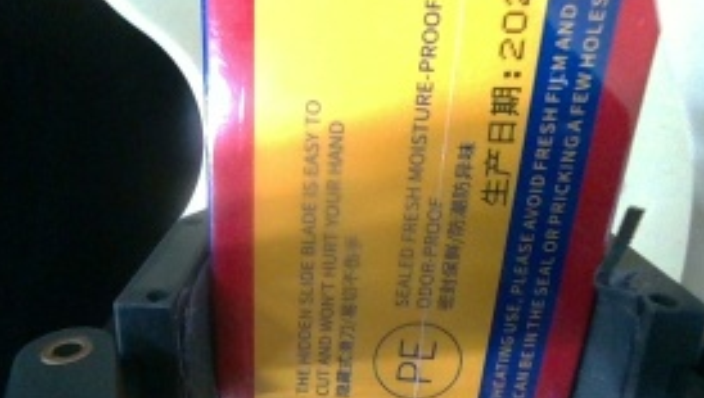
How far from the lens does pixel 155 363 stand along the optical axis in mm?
73

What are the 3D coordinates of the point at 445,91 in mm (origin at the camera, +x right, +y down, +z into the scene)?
(12, -14, 74)

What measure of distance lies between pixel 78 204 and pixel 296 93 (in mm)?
807

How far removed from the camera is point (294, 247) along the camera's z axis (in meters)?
0.08

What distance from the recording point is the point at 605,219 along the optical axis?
7.9cm

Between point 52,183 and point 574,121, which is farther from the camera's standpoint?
point 52,183

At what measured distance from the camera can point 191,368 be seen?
0.07 metres

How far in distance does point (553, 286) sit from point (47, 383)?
68mm

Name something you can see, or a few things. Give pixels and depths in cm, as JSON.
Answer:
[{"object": "box", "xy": [386, 173], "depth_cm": 7.7}]

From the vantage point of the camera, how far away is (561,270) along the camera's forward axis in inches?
3.17

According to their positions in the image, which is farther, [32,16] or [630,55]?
[32,16]

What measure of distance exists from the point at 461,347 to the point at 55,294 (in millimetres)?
869

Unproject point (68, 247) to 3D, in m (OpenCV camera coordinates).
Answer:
(-0.417, 0.072, 0.798)

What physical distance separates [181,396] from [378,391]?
30 millimetres

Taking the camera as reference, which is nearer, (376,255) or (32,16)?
(376,255)

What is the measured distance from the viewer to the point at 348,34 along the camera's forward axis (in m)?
0.07

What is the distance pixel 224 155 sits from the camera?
0.08m

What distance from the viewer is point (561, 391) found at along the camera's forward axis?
85 mm
